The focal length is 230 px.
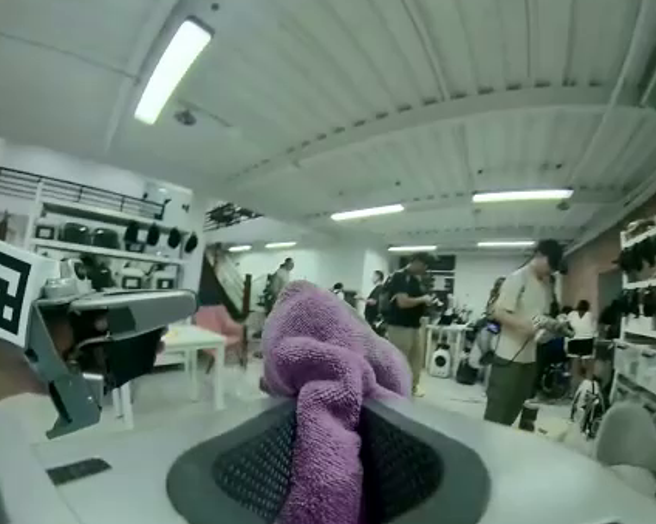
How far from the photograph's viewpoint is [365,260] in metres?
5.73

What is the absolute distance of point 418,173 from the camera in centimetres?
315.3

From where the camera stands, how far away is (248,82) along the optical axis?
1.81m

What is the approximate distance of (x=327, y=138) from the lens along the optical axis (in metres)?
2.58

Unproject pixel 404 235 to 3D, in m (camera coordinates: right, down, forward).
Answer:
(1.947, -0.684, 5.797)

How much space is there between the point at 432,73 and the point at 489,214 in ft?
11.35

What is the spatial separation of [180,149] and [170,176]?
92.7 centimetres

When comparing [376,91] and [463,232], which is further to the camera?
[463,232]

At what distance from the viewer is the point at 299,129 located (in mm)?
2472

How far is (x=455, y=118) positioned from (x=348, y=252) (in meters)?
4.35

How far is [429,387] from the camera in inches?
110.43

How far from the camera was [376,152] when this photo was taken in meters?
2.79

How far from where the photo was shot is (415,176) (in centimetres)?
324.9

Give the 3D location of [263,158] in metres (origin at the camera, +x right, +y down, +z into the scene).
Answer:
(-0.897, -1.463, 3.112)

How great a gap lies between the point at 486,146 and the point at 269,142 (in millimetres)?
2591

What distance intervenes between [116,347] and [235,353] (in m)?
3.47

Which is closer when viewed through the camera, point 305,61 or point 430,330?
point 305,61

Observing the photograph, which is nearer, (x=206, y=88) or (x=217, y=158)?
(x=206, y=88)

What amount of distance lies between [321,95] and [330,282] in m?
4.53

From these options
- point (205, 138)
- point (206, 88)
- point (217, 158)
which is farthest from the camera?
point (217, 158)

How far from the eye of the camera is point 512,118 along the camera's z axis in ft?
5.73

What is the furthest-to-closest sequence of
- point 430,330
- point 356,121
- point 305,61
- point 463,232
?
point 463,232
point 430,330
point 356,121
point 305,61

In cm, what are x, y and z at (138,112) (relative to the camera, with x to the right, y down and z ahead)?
(-162.1, -132.0, 152.0)
